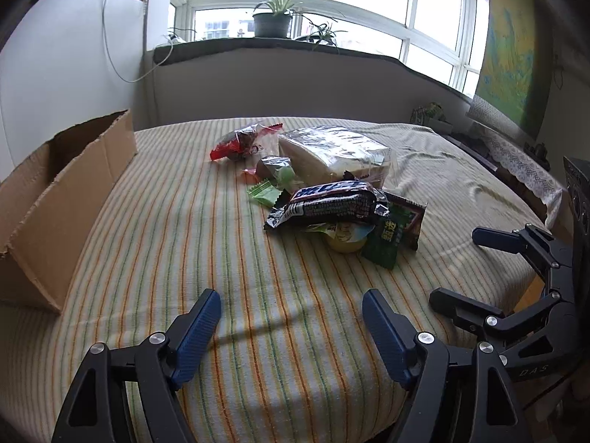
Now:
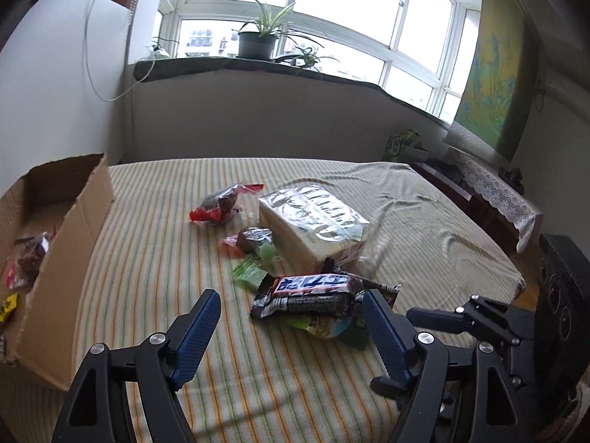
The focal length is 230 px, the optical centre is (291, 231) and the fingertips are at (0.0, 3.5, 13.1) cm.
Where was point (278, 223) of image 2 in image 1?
[296, 151]
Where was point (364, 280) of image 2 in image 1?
[386, 192]
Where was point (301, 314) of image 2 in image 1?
[319, 220]
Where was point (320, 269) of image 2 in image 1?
[339, 179]
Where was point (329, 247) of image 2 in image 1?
[348, 164]
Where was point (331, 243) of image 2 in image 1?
[350, 161]
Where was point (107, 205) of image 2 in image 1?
[130, 156]
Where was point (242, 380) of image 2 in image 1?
[248, 291]
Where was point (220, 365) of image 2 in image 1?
[225, 275]
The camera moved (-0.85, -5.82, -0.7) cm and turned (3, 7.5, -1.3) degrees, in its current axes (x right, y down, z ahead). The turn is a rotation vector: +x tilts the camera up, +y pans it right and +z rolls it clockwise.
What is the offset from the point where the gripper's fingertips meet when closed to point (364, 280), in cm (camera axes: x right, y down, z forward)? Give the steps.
In image 1: (386, 192)
Lens distortion: small
With the camera's turn undone = (386, 192) rotated by (-3, -7.5, 1.3) degrees = (353, 207)
Shift in y = 207 - 280 = -73 px
Pixels from centre = 207 - 231 = -24 px
Depth = (focal length * move down - pixels from centre * move ahead) / shift = (230 * (-5.82) - (-24) * (-0.7)) / (-73) = (-1338.6 - 16.8) / (-73) = -1355.4 / (-73) = 18.6 cm
Right of the camera ≈ 6.2 cm
Down from the camera ≈ 4.1 cm
Offset = (right, down, depth) - fingertips = (6.2, 4.1, 18.6) - (0.0, 3.5, 13.1) = (6.2, 0.6, 5.5) cm
Is that point where the fingertips would close? no
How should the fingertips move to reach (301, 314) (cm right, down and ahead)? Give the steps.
In image 1: (319, 220)
Lens distortion: small
With the camera's turn undone = (319, 220) rotated by (-3, -7.5, 1.3) degrees = (289, 232)
Shift in y = 232 - 314 = -82 px
Pixels from centre = 232 - 231 = 1 px
Depth = (focal length * move down - pixels from centre * move ahead) / shift = (230 * (-5.82) - 1 * (-0.7)) / (-82) = (-1338.6 - (-0.7)) / (-82) = -1337.9 / (-82) = 16.3 cm
Right of the camera ≈ 0.7 cm
Down from the camera ≈ 6.2 cm
Offset = (right, down, depth) - fingertips = (0.7, 6.2, 16.3) - (0.0, 3.5, 13.1) = (0.7, 2.7, 3.2) cm
Is that point where the fingertips would close? no
